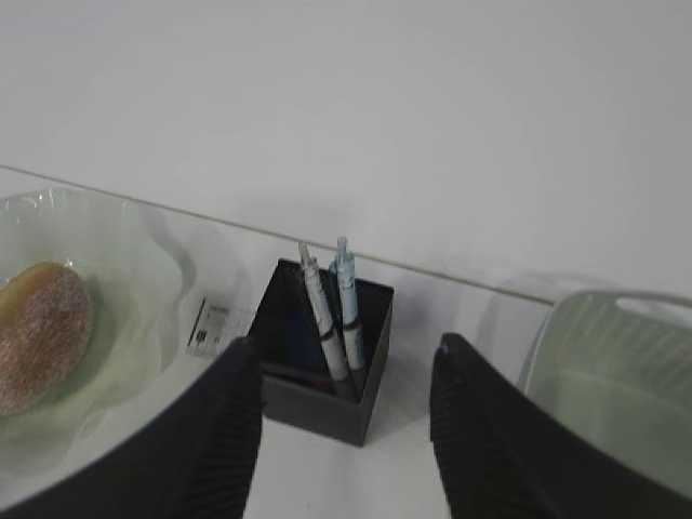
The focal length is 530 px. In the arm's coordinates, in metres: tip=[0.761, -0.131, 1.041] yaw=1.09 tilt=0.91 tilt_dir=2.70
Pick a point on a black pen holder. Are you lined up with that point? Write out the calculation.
Black pen holder: pixel (324, 399)
Going straight down, the gripper lands at: (355, 459)
Gap right in the picture ~ -0.015 m
Gap up in the picture ~ 0.022 m
Picture right, in the arm's axes = (cos(yaw), sin(yaw)) = (cos(1.09), sin(1.09)) = (0.462, 0.887)
Picture up, in the arm's axes = (-sin(yaw), cos(yaw)) = (-0.887, 0.462)
Move = gap right * picture right + gap up * picture up = -0.015 * (0.462, 0.887) + 0.022 * (-0.887, 0.462) = (-0.026, -0.003) m
New position = tip + move = (0.761, -0.131) + (-0.026, -0.003) = (0.735, -0.134) m
Length of the move = sqrt((-0.026)**2 + (-0.003)**2) = 0.026 m
Lined up (within 0.02 m)? 0.026 >= 0.02, so no
